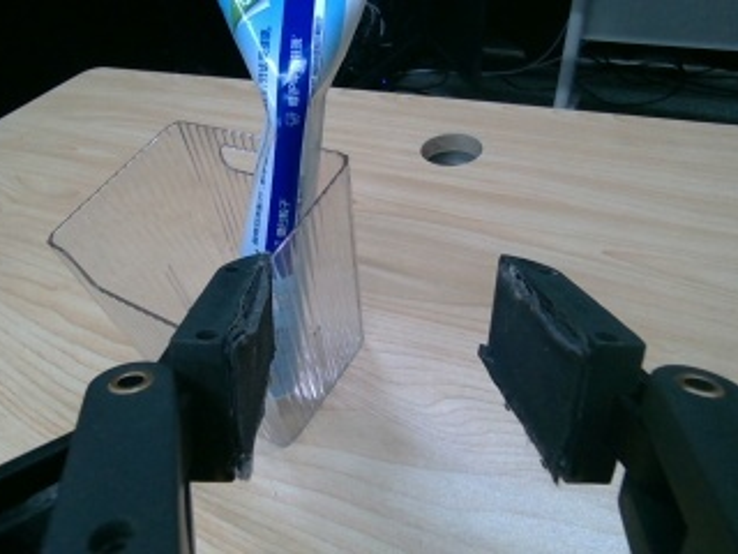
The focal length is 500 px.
<question>Which lies at the greater depth: pixel (51, 65) or pixel (127, 310)?
1) pixel (51, 65)
2) pixel (127, 310)</question>
<answer>1</answer>
<question>Compared with pixel (139, 171), is pixel (296, 227) closer to the camera?
1) No
2) Yes</question>
<answer>2</answer>
<question>Give me the depth of pixel (616, 146).
1) 7.2 inches
2) 15.4 inches</question>
<answer>2</answer>
<question>How far is pixel (270, 428) from where the picture was taken?
1) 1.1 inches
2) 2.2 inches
3) 4.5 inches
4) 9.1 inches</question>
<answer>4</answer>
<question>Quick one: depth of pixel (467, 68)?
1) 35.1 inches
2) 61.8 inches</question>
<answer>2</answer>
<question>Tell me how far it is between pixel (616, 146) and pixel (270, 428).
1) 21.8 inches
2) 4.7 inches
3) 13.0 inches
4) 7.8 inches</question>
<answer>3</answer>
